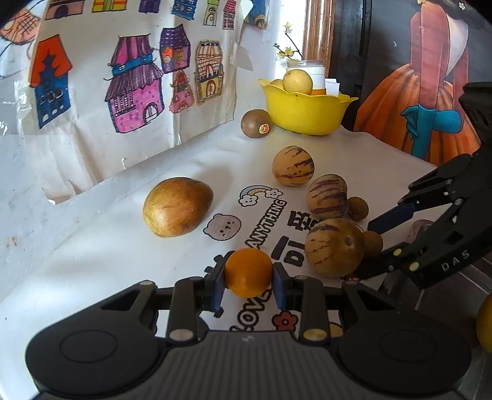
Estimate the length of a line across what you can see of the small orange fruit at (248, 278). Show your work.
Actual size ≈ 3.3 cm
Endpoints: (248, 247), (248, 298)
Apparent size = 298 - 247 = 51 px
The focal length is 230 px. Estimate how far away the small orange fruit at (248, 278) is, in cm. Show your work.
Distance from the camera = focal length * actual size / apparent size = 230 * 3.3 / 51 = 14.9 cm
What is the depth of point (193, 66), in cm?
26.3
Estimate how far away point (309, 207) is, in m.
0.235
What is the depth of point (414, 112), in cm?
57.9
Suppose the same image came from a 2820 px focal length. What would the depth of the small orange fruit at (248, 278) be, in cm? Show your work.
Distance from the camera = focal length * actual size / apparent size = 2820 * 3.3 / 51 = 182.5 cm
